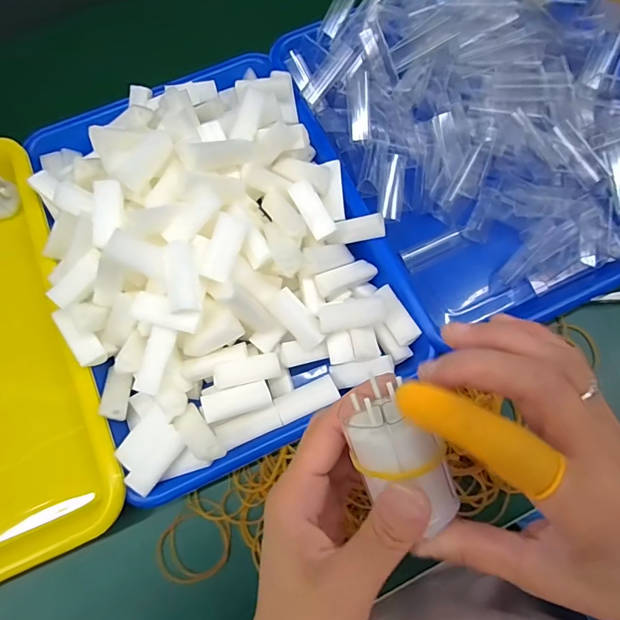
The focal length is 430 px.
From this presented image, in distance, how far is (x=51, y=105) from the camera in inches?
66.61

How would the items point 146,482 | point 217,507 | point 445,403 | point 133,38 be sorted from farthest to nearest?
point 133,38, point 217,507, point 146,482, point 445,403

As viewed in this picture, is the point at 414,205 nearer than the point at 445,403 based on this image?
No

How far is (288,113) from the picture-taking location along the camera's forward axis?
1.198 feet

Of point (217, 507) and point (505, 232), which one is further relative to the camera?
point (505, 232)

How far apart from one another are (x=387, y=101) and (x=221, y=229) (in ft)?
0.65

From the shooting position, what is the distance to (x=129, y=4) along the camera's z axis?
1.63 metres

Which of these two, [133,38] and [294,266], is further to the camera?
[133,38]

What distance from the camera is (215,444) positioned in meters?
0.27

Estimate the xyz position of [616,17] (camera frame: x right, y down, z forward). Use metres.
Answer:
(0.261, -0.250, 0.369)

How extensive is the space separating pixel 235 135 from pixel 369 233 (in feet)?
0.42

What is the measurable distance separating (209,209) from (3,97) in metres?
1.80

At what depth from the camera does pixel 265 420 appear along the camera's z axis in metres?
0.29

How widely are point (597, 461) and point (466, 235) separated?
0.23 meters

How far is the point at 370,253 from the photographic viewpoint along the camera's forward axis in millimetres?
339

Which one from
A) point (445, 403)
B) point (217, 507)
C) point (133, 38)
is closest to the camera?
point (445, 403)

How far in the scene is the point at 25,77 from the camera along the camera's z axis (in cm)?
158.5

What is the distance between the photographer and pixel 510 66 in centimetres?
34.3

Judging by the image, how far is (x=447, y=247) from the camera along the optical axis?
0.36m

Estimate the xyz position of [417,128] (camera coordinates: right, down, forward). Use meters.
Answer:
(0.092, -0.157, 0.370)

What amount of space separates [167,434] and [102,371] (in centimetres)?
7.4

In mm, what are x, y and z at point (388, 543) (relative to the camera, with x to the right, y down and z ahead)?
(31, 92, 171)

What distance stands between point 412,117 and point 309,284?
7.11 inches
